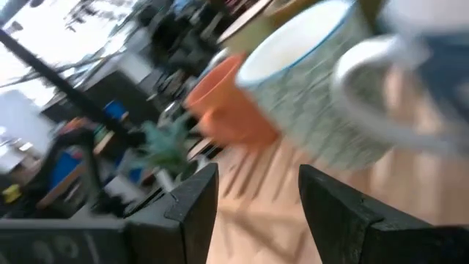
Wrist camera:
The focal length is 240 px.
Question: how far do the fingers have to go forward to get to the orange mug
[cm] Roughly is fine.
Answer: around 15 cm

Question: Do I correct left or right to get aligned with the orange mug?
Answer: left

